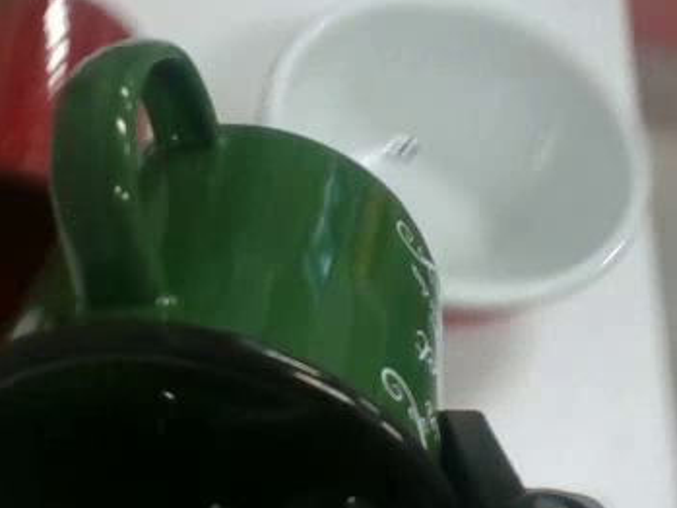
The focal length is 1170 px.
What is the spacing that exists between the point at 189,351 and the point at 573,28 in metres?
0.501

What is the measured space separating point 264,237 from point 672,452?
0.369 m

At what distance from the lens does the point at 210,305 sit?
13.9 cm

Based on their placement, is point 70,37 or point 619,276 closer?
point 70,37

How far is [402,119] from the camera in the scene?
0.521m

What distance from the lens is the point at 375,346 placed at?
0.503ft

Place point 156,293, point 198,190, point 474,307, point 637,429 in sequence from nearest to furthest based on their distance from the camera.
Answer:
point 156,293 < point 198,190 < point 474,307 < point 637,429

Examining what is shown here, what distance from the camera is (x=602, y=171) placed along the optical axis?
0.490 meters

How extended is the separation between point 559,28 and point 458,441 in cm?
46.3

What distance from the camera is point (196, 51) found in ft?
1.764

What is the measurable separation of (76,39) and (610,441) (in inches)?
10.45

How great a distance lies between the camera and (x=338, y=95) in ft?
1.634

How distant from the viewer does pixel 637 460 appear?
483 millimetres

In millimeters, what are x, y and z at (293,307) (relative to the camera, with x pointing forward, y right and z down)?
(146, -6, 7)

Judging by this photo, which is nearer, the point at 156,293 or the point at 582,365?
the point at 156,293

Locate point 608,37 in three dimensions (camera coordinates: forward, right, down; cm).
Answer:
(59.9, 13.2, -10.7)

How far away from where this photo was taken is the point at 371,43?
490mm

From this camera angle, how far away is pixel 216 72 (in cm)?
53.3

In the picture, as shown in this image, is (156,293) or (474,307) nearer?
(156,293)

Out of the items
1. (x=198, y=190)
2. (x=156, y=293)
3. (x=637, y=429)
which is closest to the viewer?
(x=156, y=293)

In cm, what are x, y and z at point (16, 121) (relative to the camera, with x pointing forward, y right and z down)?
(33.8, -9.4, -3.9)

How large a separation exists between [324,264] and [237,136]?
1.25 inches
